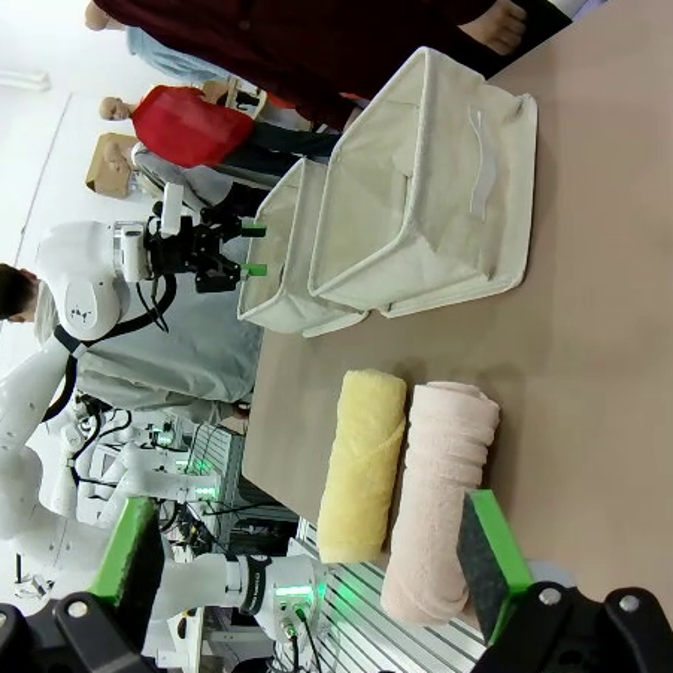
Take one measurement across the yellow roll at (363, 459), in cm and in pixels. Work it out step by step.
Physical span ≈ 21.7 cm
Edge pixels: (346, 562), (379, 372)
Apparent span = √((379 - 346)² + (562 - 372)²) = 193 px
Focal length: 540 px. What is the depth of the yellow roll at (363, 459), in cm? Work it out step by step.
Distance = focal length × physical span / apparent span = 540 × 21.7 / 193 = 60.7 cm
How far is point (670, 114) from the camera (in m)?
0.33
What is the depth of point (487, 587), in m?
0.11
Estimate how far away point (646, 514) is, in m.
0.31
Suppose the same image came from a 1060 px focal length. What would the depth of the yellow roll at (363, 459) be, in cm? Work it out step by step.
Distance = focal length × physical span / apparent span = 1060 × 21.7 / 193 = 119.2 cm
